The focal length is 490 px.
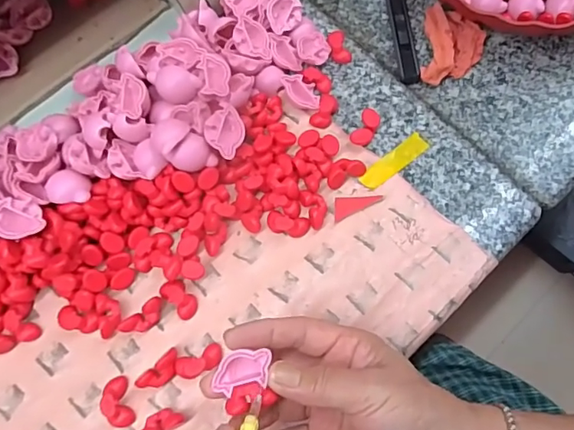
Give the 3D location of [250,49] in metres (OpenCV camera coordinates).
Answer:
(-0.027, -0.134, 0.400)

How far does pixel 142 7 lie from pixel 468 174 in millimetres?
316

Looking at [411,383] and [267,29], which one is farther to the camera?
[267,29]

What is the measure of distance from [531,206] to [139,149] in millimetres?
295

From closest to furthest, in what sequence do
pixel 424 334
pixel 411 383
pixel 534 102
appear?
pixel 411 383
pixel 424 334
pixel 534 102

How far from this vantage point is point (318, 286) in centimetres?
36.1

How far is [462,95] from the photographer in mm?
394

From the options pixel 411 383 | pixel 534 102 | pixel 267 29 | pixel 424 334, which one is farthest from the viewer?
pixel 267 29

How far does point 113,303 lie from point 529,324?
0.91 m

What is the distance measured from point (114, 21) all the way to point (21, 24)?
70 millimetres

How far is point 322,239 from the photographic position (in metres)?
0.37

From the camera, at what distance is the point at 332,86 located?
0.41 metres

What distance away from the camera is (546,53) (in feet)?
1.28

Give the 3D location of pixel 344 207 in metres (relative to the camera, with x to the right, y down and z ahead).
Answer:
(0.045, -0.006, 0.370)

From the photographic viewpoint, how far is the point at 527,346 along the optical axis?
1.00 metres

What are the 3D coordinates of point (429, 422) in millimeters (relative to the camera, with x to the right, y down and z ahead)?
(79, 112, 266)

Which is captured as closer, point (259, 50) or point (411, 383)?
point (411, 383)

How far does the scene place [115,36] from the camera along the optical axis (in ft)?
1.46

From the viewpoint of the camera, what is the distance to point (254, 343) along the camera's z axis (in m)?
0.30

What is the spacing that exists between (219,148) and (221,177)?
27mm

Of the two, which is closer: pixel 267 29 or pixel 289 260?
pixel 289 260

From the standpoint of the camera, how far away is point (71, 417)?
0.37 metres

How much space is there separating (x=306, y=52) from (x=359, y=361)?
0.820 ft
